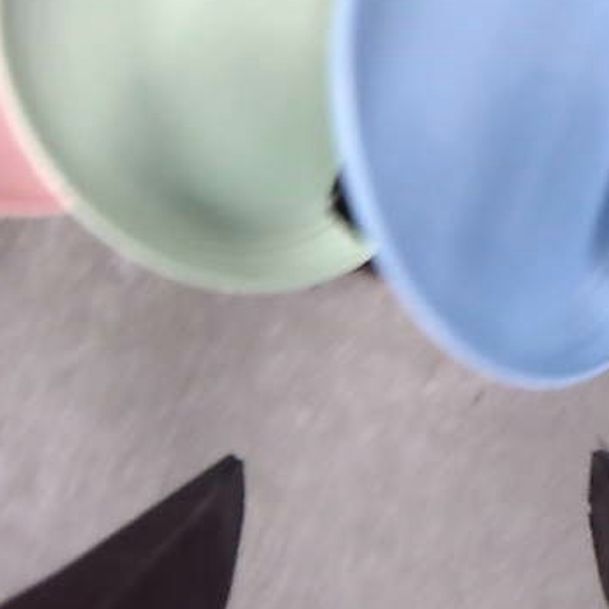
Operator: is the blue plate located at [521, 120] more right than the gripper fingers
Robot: Yes
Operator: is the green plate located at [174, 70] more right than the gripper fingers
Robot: No
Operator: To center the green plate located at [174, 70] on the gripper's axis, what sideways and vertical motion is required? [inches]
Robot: 4.0 inches to the left, 1.5 inches up
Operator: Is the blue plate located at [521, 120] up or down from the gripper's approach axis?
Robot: Up
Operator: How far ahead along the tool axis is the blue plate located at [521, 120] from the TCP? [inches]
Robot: About 7.6 inches
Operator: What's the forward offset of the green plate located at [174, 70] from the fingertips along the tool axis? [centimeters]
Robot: About 23.9 centimeters
